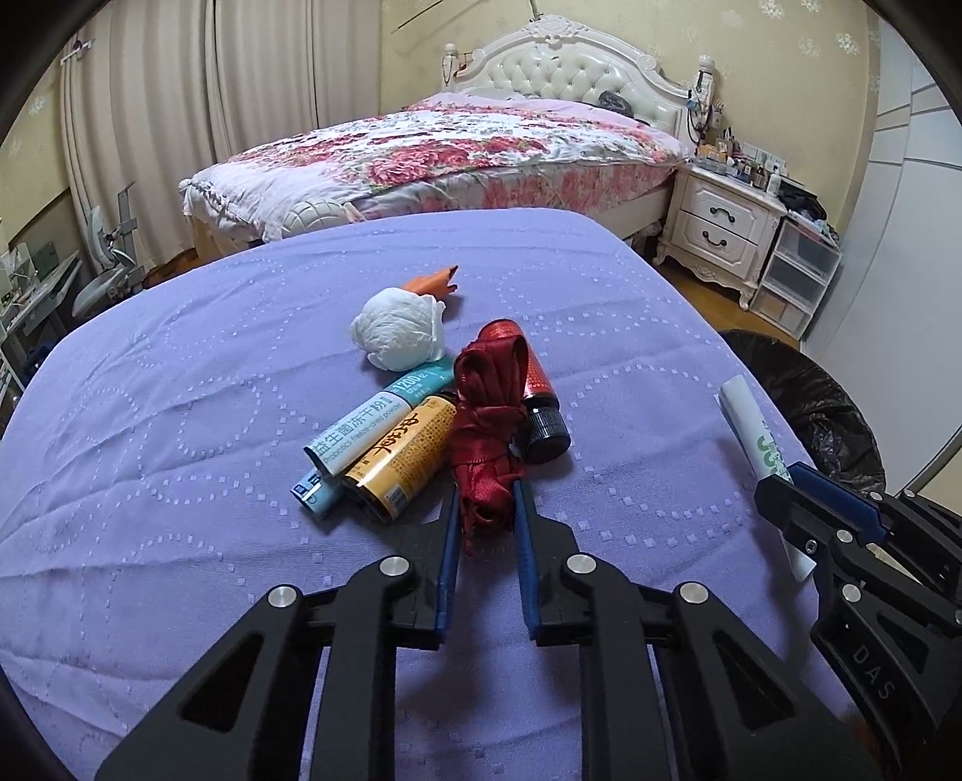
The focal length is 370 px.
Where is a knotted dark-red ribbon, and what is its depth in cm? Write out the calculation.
Position in the image: (489, 367)
Edges: (482, 530), (491, 339)
Size in pixels = sqrt((491 - 482)^2 + (530 - 339)^2) = 191 px
True size ≈ 6.2 cm
Distance = focal length * true size / size in pixels = 370 * 6.2 / 191 = 12.0 cm
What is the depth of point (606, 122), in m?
1.209
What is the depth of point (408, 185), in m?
0.495
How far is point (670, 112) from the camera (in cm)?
129.3
